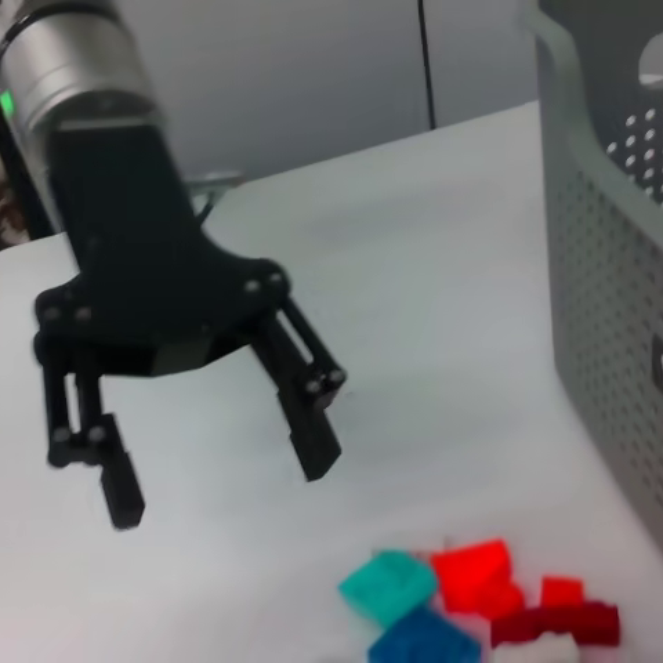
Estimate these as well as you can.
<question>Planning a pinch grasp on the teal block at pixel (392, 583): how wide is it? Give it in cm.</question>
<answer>3.5 centimeters</answer>
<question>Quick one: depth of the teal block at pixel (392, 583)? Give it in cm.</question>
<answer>34.9 centimeters</answer>
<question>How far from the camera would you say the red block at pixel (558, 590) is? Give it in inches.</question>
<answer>13.3 inches</answer>
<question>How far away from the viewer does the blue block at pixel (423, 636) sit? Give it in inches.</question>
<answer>13.1 inches</answer>
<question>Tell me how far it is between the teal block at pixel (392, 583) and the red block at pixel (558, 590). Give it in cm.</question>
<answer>6.5 centimeters</answer>
